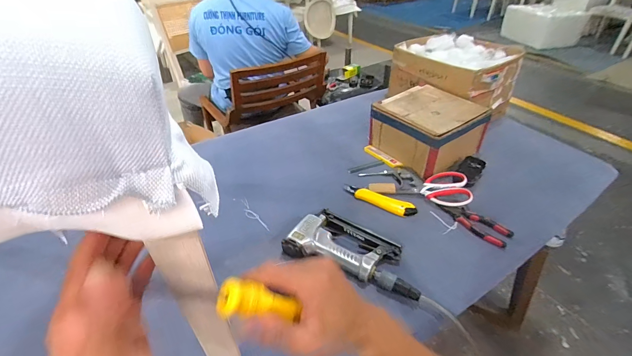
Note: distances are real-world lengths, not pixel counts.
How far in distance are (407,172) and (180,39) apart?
7.077 feet

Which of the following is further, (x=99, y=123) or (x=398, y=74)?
(x=398, y=74)

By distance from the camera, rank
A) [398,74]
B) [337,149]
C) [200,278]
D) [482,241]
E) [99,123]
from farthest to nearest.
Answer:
[398,74] > [337,149] > [482,241] > [200,278] > [99,123]

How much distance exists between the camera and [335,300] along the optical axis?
0.262 meters

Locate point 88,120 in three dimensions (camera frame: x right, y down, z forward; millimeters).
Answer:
(-131, -33, 183)

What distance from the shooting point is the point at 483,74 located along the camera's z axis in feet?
2.777

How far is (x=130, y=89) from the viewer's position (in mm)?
187

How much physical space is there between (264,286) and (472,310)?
4.388ft

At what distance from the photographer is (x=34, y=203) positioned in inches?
7.49

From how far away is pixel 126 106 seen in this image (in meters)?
0.190

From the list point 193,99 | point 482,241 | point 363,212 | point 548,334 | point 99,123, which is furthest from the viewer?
point 193,99

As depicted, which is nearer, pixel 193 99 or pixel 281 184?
pixel 281 184

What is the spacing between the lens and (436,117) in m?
0.801

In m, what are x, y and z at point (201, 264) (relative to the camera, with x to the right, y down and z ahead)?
(-0.103, 0.078, 0.286)

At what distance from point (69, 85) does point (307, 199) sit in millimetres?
586

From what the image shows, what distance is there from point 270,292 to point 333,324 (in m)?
0.058

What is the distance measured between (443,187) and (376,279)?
0.302m

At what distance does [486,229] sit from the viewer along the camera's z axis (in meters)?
0.652

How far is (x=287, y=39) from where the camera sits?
1.580 m

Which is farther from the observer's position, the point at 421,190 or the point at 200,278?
the point at 421,190

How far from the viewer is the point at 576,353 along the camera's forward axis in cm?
120.0

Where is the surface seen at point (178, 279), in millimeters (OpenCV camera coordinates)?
(-121, 89, 279)

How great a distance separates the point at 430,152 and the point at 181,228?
639 millimetres
